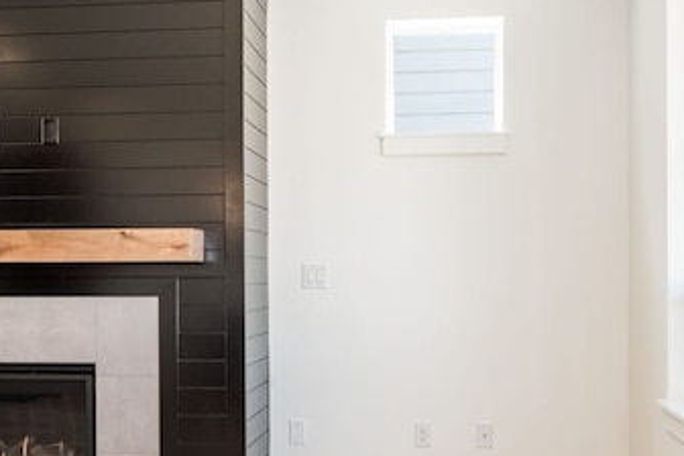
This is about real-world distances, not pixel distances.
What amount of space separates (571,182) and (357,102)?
43.8 inches

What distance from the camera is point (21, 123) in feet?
15.4

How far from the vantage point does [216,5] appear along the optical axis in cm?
463

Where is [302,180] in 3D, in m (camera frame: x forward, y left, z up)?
(5.25, 0.20, 0.24)

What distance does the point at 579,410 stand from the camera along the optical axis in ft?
17.0

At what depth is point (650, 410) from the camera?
4622mm

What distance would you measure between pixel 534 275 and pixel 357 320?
89 cm

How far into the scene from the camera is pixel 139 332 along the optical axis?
4.61 m

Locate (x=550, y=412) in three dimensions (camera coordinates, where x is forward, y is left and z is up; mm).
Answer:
(5192, -1011, -897)

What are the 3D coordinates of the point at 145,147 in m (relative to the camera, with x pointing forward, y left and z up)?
(4.65, 0.88, 0.36)

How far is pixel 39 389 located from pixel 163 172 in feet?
3.74

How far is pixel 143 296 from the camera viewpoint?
462 centimetres

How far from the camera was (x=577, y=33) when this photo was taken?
205 inches

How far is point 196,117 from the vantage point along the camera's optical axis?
4.63m

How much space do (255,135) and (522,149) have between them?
1321mm

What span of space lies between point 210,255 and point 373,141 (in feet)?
3.68

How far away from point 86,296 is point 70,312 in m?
0.10

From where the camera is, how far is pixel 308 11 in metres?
5.27
